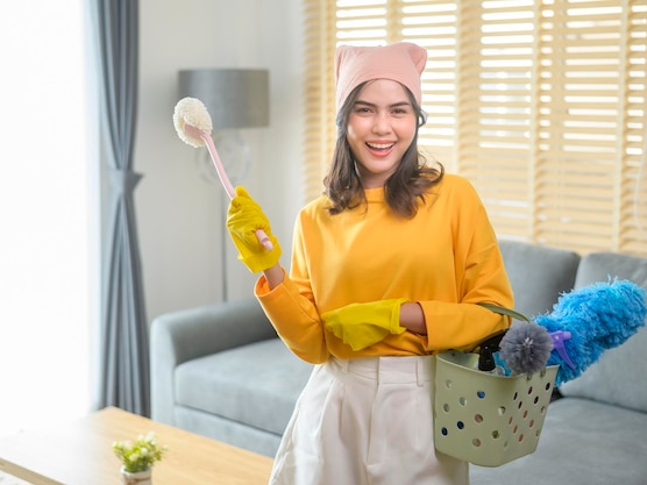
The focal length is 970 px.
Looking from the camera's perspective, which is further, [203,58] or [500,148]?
[203,58]

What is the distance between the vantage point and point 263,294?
1786mm

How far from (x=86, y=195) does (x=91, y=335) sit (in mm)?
563

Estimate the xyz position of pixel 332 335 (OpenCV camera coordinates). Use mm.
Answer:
(16, 174, 1816)

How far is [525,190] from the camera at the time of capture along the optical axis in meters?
3.54

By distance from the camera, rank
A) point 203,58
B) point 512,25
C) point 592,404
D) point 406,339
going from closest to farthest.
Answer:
point 406,339 < point 592,404 < point 512,25 < point 203,58

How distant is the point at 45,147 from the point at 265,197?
3.74 feet

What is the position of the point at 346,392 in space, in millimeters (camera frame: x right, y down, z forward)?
(42, 279, 1807)

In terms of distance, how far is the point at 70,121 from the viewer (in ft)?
12.5

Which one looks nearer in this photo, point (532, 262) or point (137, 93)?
point (532, 262)

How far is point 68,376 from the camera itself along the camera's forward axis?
390cm

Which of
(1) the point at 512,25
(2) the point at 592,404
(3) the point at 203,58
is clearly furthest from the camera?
(3) the point at 203,58

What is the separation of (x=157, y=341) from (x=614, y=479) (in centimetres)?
179

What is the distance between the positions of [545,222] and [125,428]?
1.65 m

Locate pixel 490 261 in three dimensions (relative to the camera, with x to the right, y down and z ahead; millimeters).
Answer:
(311, 35, 1813)

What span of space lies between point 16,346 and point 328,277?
2226 mm

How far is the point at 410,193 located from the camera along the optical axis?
180cm

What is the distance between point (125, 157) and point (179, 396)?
999 mm

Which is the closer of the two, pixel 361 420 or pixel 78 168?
pixel 361 420

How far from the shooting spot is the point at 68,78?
378cm

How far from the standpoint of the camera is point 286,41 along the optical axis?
436cm

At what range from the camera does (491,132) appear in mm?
3648

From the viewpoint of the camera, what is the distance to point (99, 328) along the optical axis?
12.9 feet
